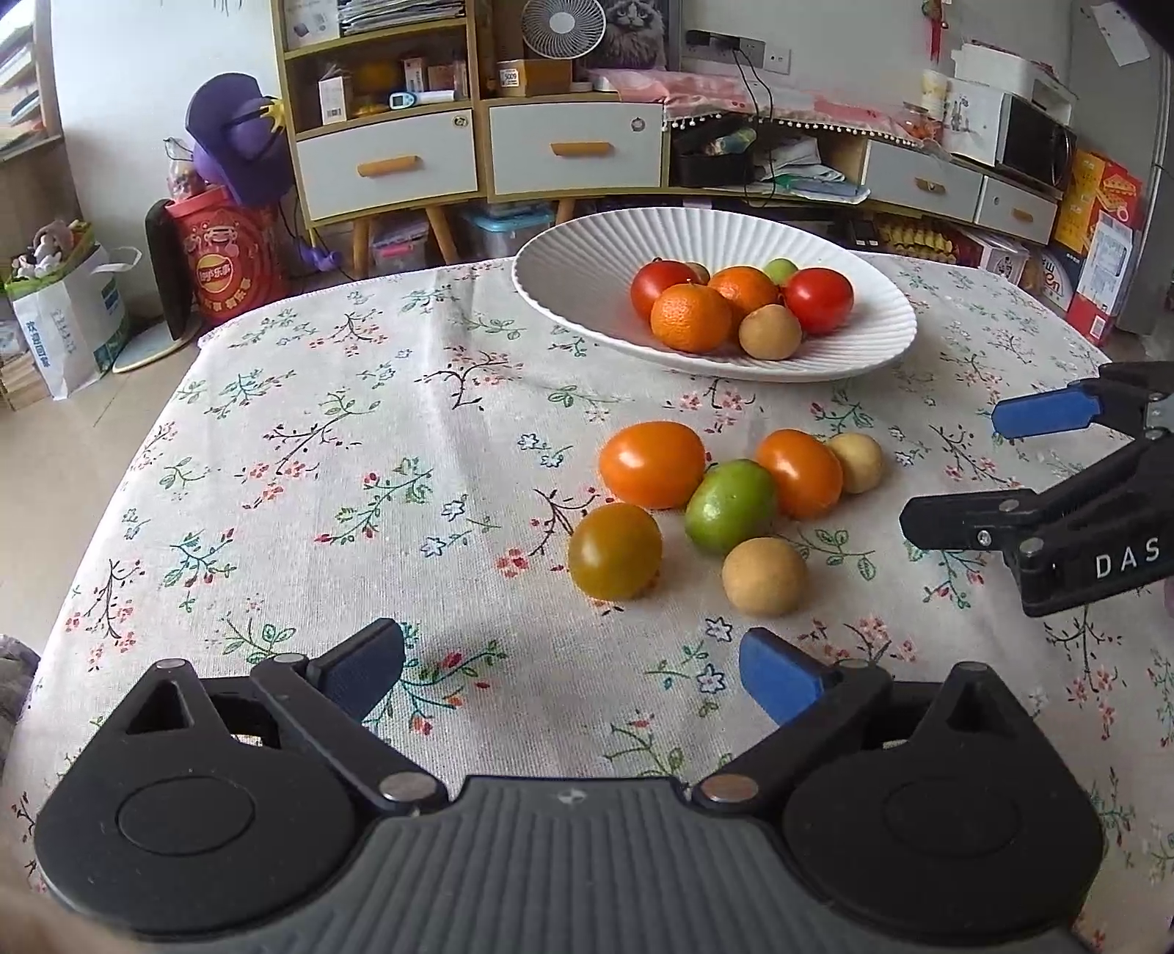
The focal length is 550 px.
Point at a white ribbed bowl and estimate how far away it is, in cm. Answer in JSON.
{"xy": [577, 269], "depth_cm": 28.0}
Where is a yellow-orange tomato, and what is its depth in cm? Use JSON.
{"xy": [654, 465], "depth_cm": 18.1}
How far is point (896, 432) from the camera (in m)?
0.22
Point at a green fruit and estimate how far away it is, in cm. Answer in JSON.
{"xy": [731, 508], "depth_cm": 16.8}
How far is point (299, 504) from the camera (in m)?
0.20
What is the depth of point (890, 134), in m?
0.94
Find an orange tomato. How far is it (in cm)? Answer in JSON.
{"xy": [808, 475], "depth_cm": 17.7}
